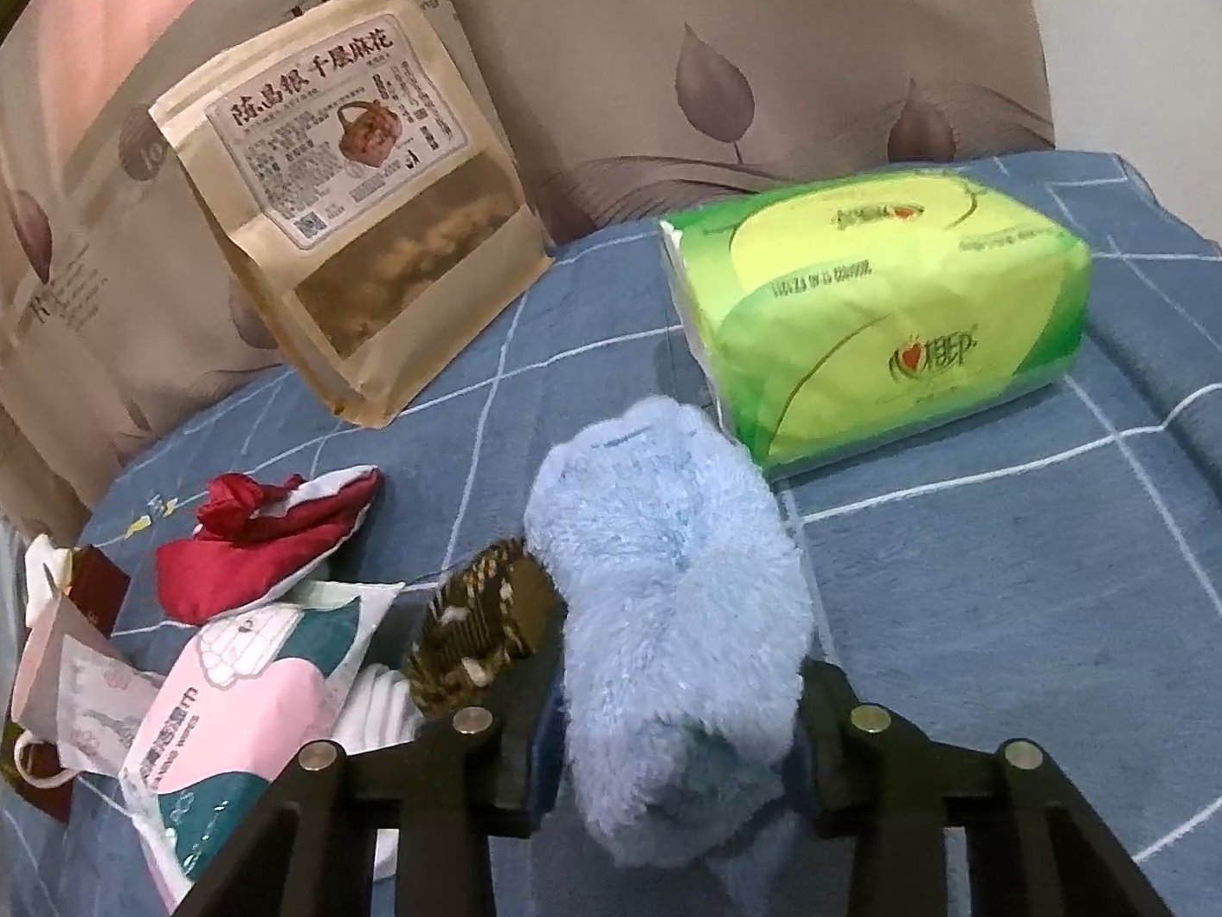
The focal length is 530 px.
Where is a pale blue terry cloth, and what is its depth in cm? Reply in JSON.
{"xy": [653, 523], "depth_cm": 10.4}
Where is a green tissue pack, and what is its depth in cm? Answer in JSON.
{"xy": [860, 313], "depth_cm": 13.2}
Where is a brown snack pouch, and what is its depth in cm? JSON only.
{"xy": [360, 195], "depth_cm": 22.3}
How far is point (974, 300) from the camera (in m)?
0.13
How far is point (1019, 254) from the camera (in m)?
0.12
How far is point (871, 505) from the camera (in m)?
0.16
